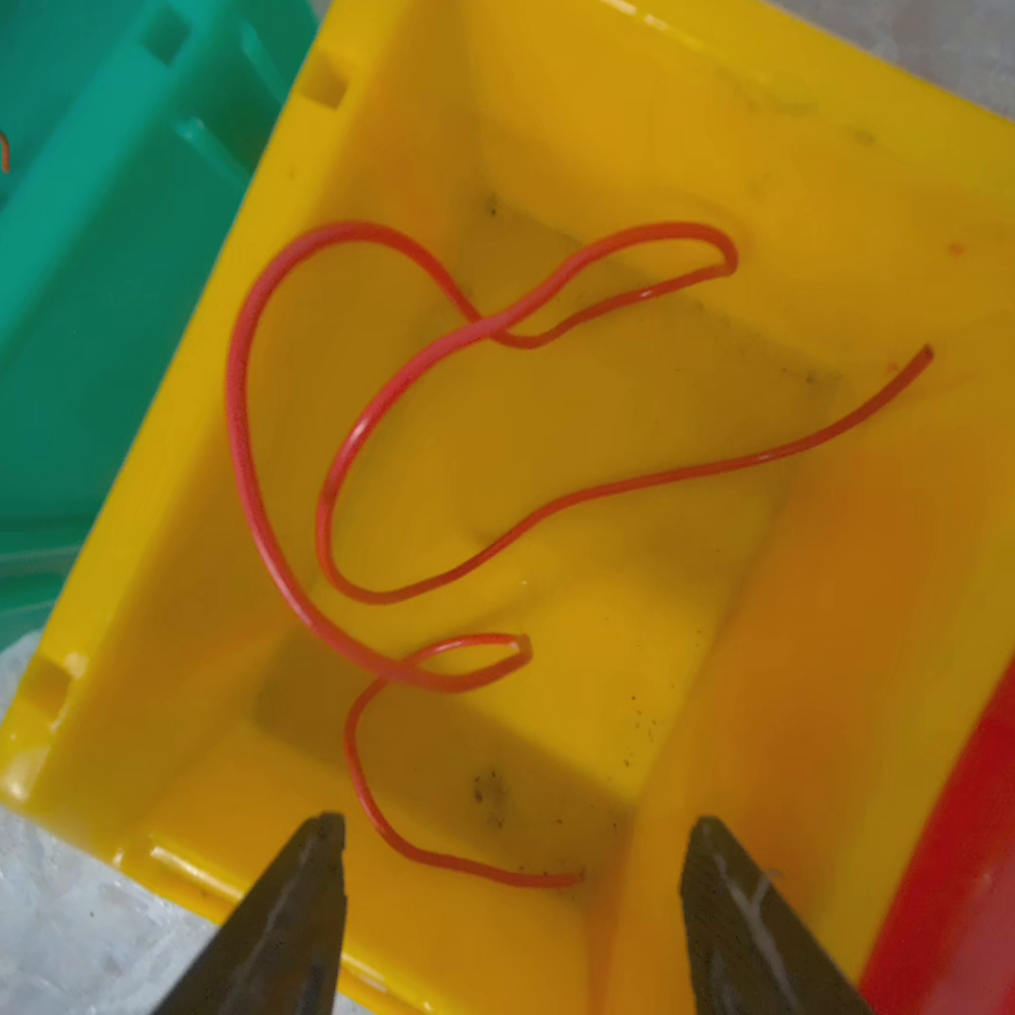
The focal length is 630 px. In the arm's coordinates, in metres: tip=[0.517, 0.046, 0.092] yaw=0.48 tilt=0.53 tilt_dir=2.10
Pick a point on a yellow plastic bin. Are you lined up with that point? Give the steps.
Yellow plastic bin: at (803, 114)
Spot straight below the gripper: (517, 716)
Error right in the picture ~ 0.041 m
Error up in the picture ~ 0.098 m
Picture right, in the arm's axes = (cos(yaw), sin(yaw)) = (cos(0.48), sin(0.48)) = (0.887, 0.462)
Picture up, in the arm's axes = (-sin(yaw), cos(yaw)) = (-0.462, 0.887)
Move = error right * picture right + error up * picture up = 0.041 * (0.887, 0.462) + 0.098 * (-0.462, 0.887) = (-0.009, 0.106) m
New position = tip + move = (0.517, 0.046) + (-0.009, 0.106) = (0.508, 0.152) m
Distance to move = sqrt((-0.009)**2 + 0.106**2) = 0.106 m
Lined up (within 0.02 m)? 0.106 >= 0.02, so no
